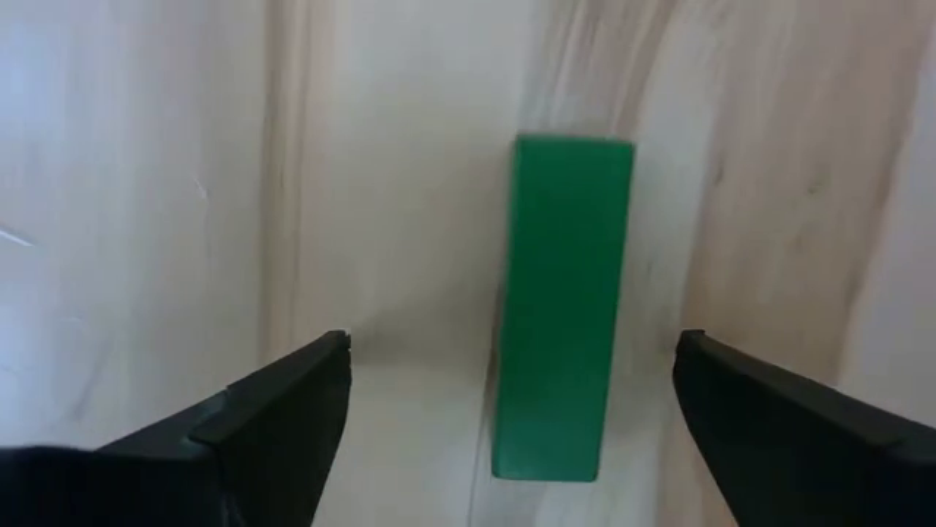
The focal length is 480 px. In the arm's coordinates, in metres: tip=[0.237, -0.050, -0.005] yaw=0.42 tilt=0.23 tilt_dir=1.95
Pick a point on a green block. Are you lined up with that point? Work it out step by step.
Green block: at (563, 309)
Spot straight below the gripper: (516, 350)
Gap right in the image ≈ 0.009 m
Gap up in the image ≈ 0.011 m
Image right, in the arm's axes = (cos(yaw), sin(yaw)) = (cos(0.42), sin(0.42)) = (0.913, 0.408)
Image up, in the arm's axes = (-sin(yaw), cos(yaw)) = (-0.408, 0.913)
Move = gap right * image right + gap up * image up = 0.009 * (0.913, 0.408) + 0.011 * (-0.408, 0.913) = (0.004, 0.014) m
Target = tip + move = (0.237, -0.050) + (0.004, 0.014) = (0.241, -0.036) m
Distance to move = sqrt(0.004^2 + 0.014^2) = 0.015 m
Lined up (within 0.02 m)? 0.015 < 0.02, so yes
